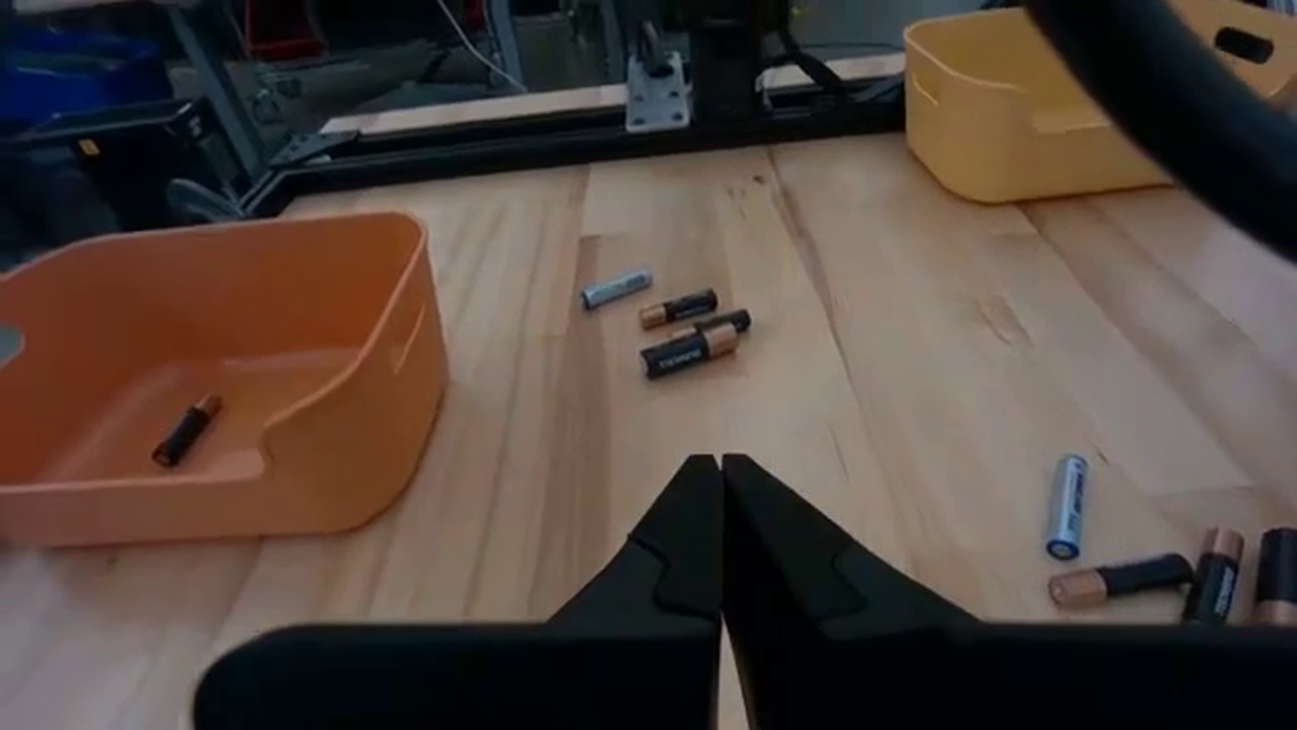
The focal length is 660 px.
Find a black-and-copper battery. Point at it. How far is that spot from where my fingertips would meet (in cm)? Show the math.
Where the fingertips would meet: at (714, 486), depth ≈ 11.0 cm
Black-and-copper battery: at (173, 447), depth ≈ 30.8 cm
Ahead = object depth - fingertip depth = 30.8 - 11.0 = 19.8 cm
Right of the fingertips ≈ -23.8 cm
Down from the fingertips ≈ 1.7 cm
Total distance = √(ahead² + right² + down²) = √(19.8² + (-23.8)² + 1.7²) = 31.0 cm
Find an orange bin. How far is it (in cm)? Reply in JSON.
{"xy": [272, 315], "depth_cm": 35.3}
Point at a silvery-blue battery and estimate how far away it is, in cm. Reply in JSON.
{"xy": [1075, 469], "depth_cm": 24.6}
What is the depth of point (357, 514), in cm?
26.4
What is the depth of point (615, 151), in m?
0.518
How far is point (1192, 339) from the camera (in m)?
0.303
